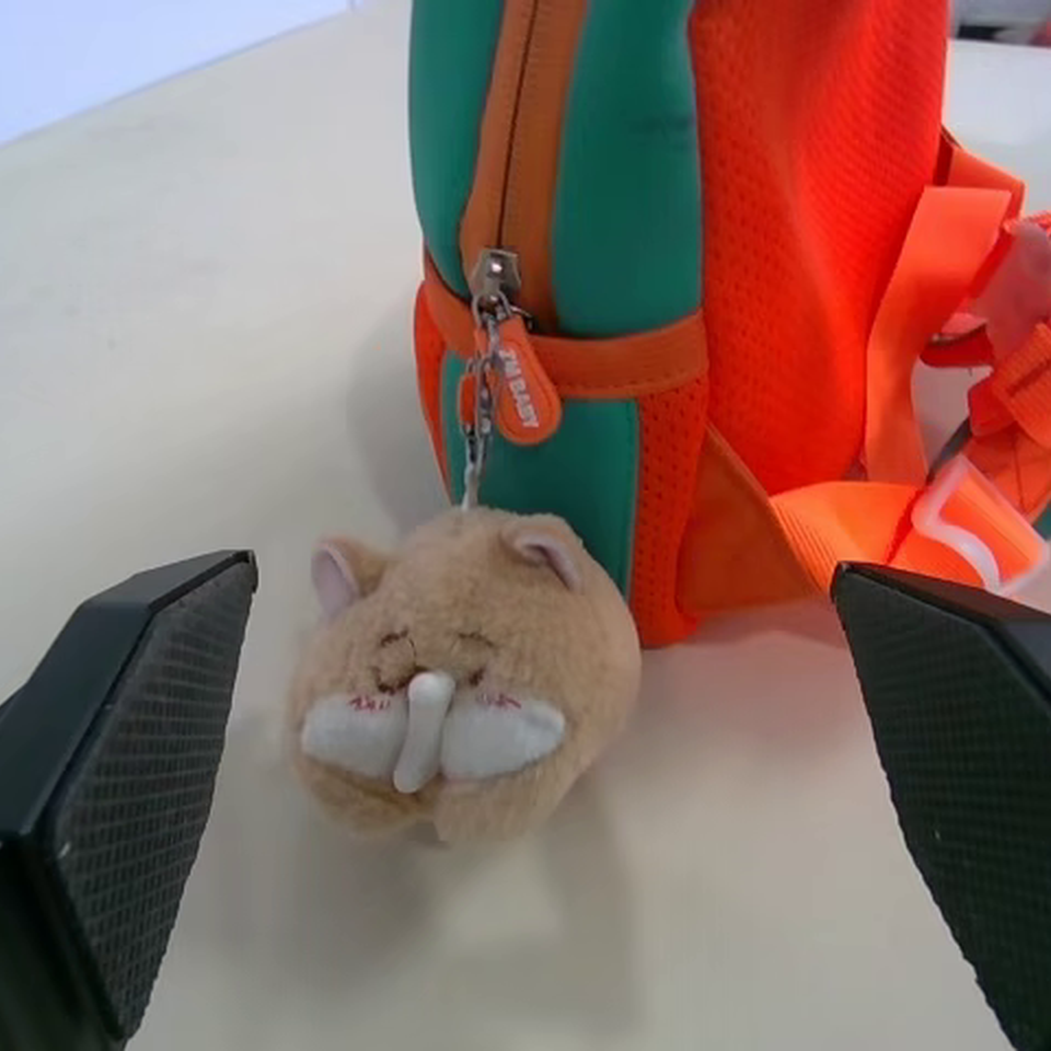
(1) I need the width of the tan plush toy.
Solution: To grasp the tan plush toy, the gripper must open about 6 cm.
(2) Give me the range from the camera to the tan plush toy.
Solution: The estimated depth of the tan plush toy from the camera is 14 cm.
